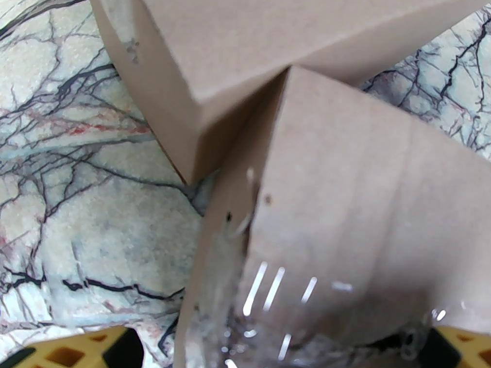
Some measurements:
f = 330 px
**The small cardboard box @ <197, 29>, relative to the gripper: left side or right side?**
Left, that's it.

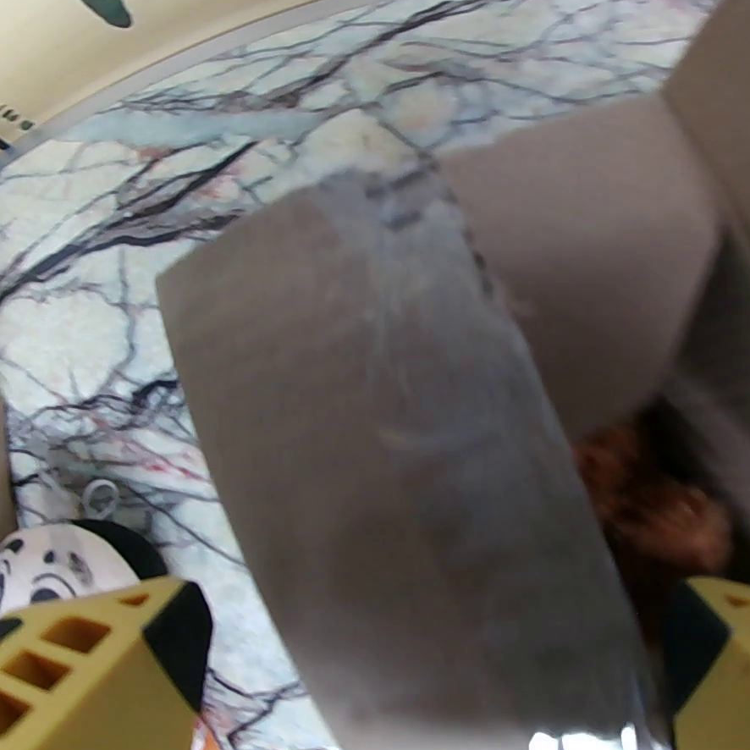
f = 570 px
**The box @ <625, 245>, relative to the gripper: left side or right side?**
Right, that's it.

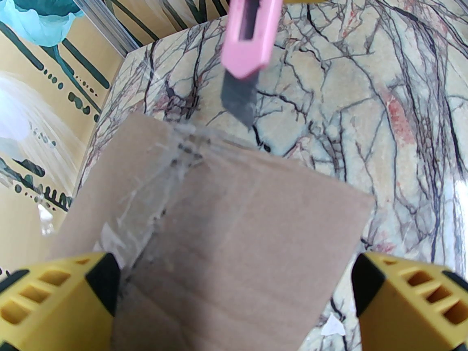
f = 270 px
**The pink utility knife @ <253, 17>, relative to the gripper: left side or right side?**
Right, that's it.

